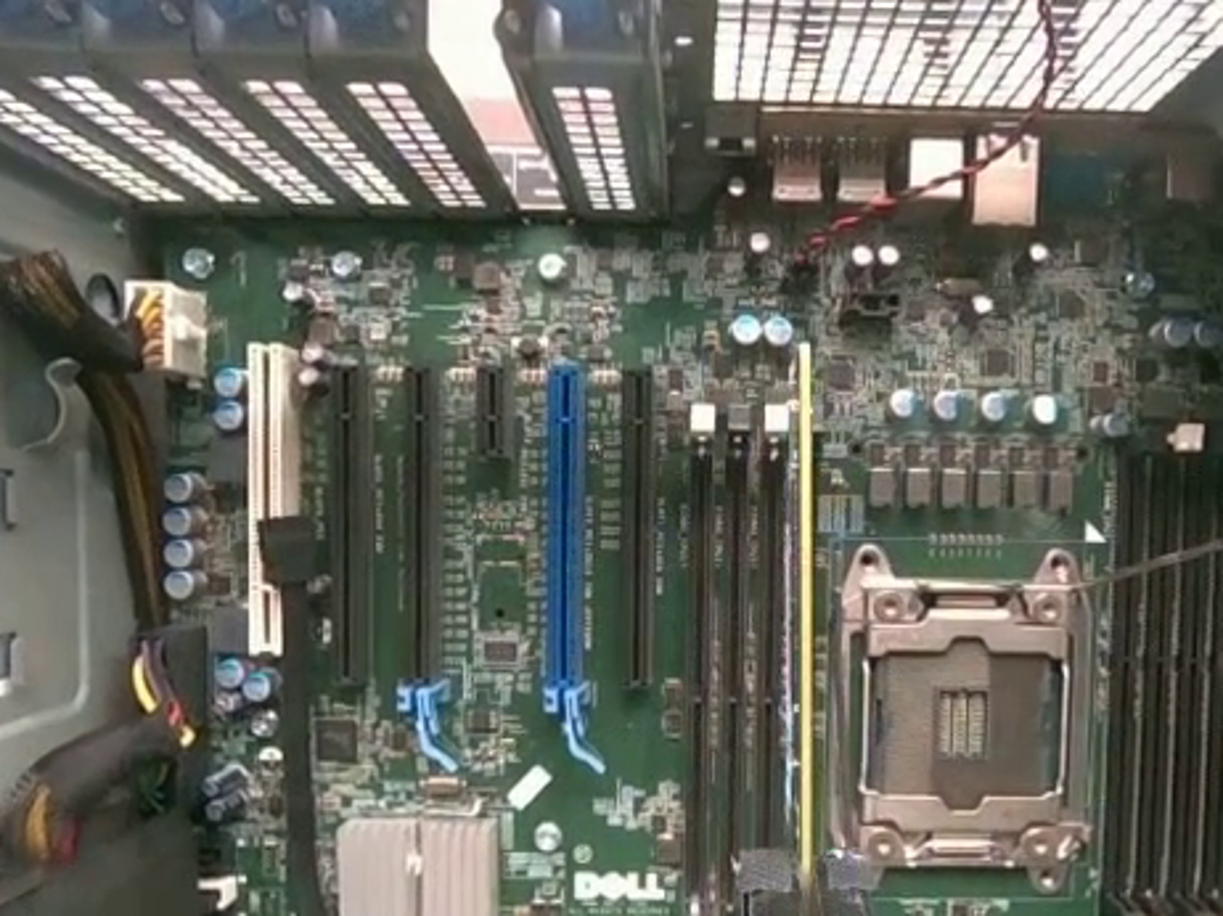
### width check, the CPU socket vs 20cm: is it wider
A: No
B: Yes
A

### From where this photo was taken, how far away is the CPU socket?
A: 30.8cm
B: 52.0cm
A

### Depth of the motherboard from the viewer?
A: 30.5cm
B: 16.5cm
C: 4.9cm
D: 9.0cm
A

